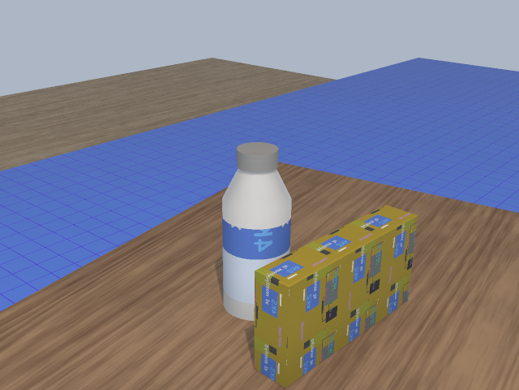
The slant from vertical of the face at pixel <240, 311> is 0°.
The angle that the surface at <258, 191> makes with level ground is 63°.
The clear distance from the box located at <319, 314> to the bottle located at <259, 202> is 3 cm.
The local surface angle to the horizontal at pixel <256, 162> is 90°.
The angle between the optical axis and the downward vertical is 68°.
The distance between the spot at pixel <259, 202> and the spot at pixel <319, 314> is 9 cm.
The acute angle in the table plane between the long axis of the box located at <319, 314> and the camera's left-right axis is 46°.
